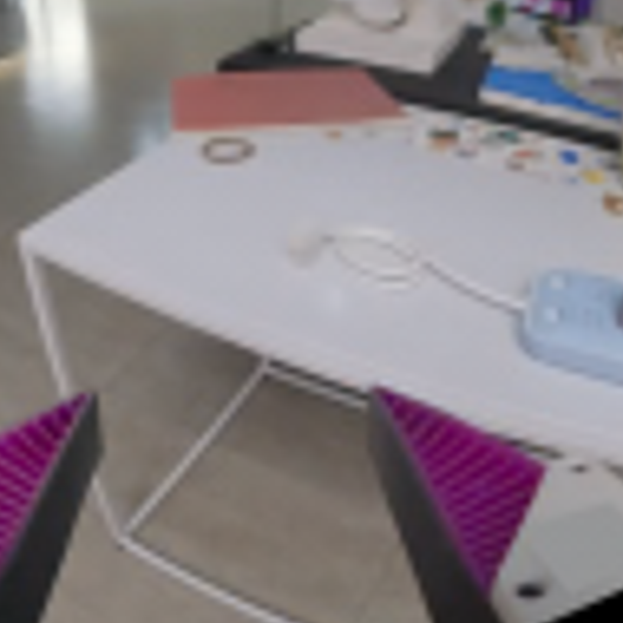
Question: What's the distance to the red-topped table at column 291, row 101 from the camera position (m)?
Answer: 0.90 metres

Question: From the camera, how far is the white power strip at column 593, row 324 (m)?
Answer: 0.47 metres

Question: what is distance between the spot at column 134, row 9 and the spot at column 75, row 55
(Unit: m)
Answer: 1.55 metres

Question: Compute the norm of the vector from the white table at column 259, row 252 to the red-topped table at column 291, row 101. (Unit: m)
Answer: 0.42 metres

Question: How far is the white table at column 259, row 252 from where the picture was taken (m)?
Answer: 0.59 metres

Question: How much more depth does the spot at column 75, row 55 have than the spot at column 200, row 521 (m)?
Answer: 2.34 metres

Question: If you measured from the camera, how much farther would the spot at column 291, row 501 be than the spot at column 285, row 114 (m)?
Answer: 0.41 metres

